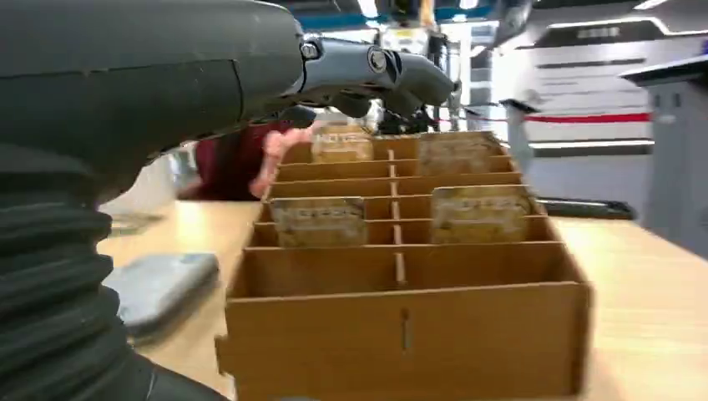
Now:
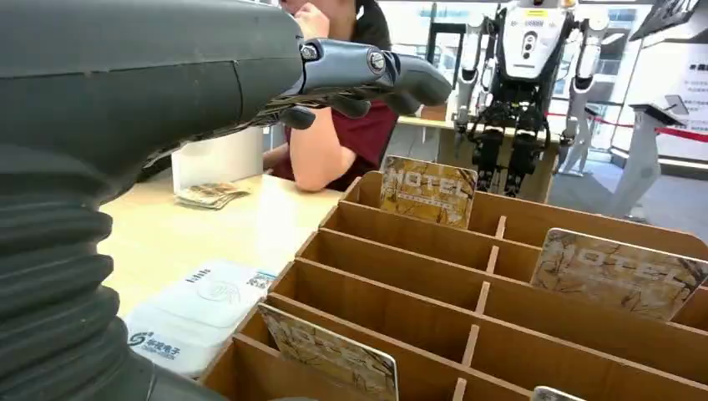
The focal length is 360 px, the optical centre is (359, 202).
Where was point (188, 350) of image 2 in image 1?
[135, 306]
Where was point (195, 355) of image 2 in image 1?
[142, 307]
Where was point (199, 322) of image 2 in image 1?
[140, 289]
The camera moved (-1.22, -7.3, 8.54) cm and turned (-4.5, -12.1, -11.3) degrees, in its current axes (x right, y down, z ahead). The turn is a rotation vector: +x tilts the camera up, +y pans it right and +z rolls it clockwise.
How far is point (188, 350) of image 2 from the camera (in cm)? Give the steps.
Same point in image 1: (135, 306)
Lens distortion: small
Without the rotation = (135, 306) rotated by (4.5, 12.1, 11.3) degrees = (220, 234)
Parallax in y = 234 − 350 = -116 px
Pixels from centre = 234 − 202 = 32 px
Depth = (focal length × move down − pixels from centre × move ahead) / parallax = (360 × (-7.3) − 32 × 8.54) / (-116) = (-2628 − 273.28) / (-116) = -2901.28 / (-116) = 25.0 cm
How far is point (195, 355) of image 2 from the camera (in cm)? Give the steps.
Same point in image 1: (142, 307)
Lens distortion: small
Without the rotation = (142, 307) rotated by (4.5, 12.1, 11.3) degrees = (226, 236)
Parallax in y = 236 − 355 = -119 px
Pixels from centre = 236 − 202 = 34 px
Depth = (focal length × move down − pixels from centre × move ahead) / parallax = (360 × (-7.3) − 34 × 8.54) / (-119) = (-2628 − 290.36) / (-119) = -2918.36 / (-119) = 24.5 cm
